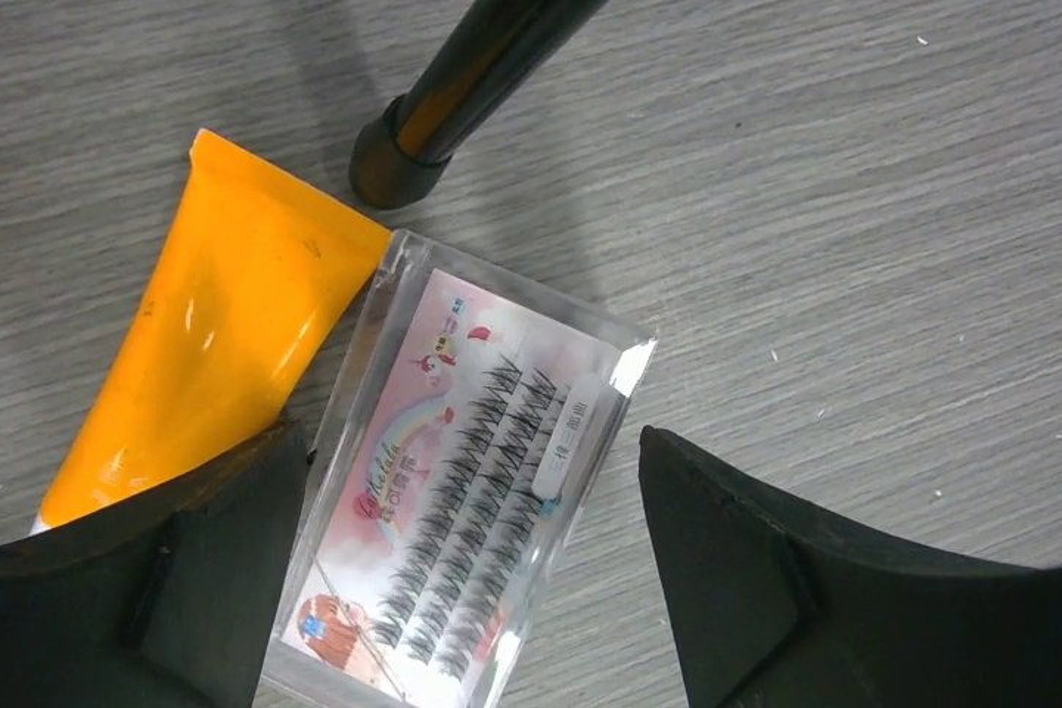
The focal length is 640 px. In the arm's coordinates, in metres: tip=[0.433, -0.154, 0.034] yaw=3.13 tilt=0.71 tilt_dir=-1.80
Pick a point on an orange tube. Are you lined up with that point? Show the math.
Orange tube: pixel (224, 326)
Going straight down, the gripper lands at: (466, 425)
Gap right in the picture ≈ -0.053 m
Gap up in the picture ≈ 0.026 m
Picture right, in the arm's axes = (cos(yaw), sin(yaw)) = (cos(3.13), sin(3.13)) = (-1.000, 0.012)
Picture up, in the arm's axes = (-sin(yaw), cos(yaw)) = (-0.012, -1.000)
Move = gap right × picture right + gap up × picture up = -0.053 × (-1.000, 0.012) + 0.026 × (-0.012, -1.000) = (0.053, -0.027) m
Goal = tip + move = (0.433, -0.154) + (0.053, -0.027) = (0.486, -0.181) m
Length of the move = √(0.053² + (-0.027)²) = 0.059 m
Lined up (within 0.02 m)? 0.059 ≥ 0.02, so no
